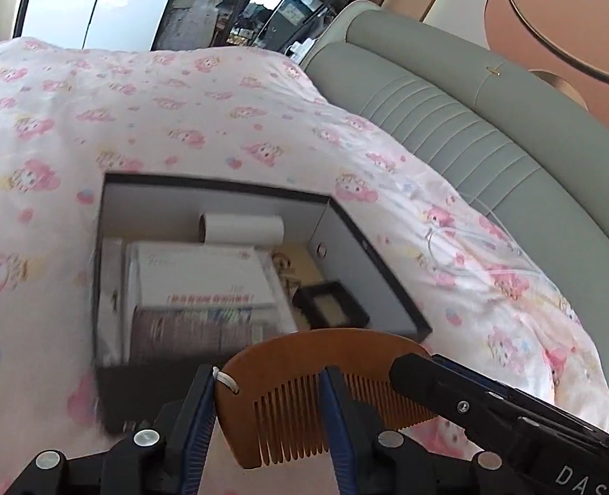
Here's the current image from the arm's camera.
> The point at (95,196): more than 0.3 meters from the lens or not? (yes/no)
Yes.
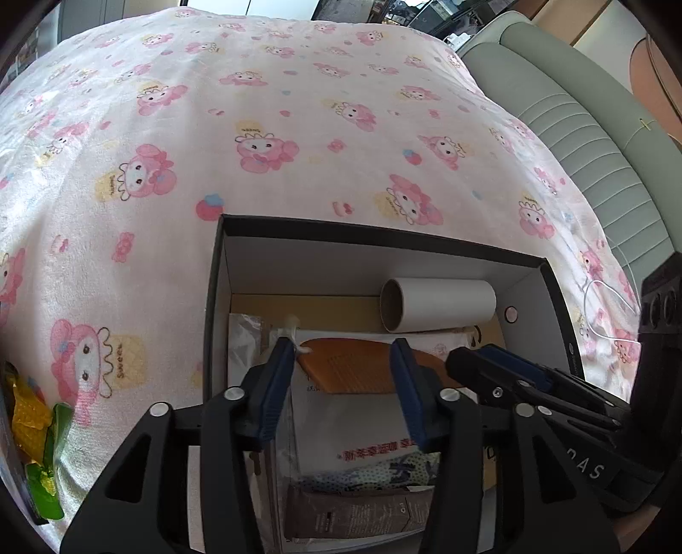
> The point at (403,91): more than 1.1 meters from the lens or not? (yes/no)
No.
